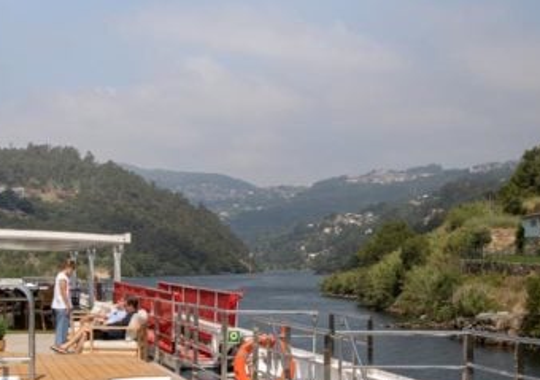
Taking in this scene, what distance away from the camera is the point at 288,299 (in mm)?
68565

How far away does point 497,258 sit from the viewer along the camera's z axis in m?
60.3

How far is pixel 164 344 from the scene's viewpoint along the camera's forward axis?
13.0 meters

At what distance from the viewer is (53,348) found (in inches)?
544

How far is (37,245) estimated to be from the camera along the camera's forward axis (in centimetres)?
1921

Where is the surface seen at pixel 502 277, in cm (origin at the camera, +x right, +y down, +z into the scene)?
(1187, 449, 5418)

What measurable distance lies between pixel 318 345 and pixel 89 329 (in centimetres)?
515

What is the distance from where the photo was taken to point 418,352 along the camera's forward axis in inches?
1386

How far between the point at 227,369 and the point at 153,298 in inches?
121

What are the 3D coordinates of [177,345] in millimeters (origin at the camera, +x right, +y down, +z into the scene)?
(-1067, 1789, 11947)

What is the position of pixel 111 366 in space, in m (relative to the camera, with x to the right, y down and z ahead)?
(-1.72, 1.92, 11.28)

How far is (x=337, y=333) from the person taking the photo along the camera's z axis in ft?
25.9

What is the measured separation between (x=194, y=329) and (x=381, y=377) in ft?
6.90

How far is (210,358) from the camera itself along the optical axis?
12.1 m

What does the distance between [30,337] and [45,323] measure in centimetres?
761

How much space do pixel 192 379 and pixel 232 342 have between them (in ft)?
5.69

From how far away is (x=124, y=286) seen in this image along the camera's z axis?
15525 millimetres

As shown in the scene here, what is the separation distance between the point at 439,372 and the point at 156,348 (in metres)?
17.4
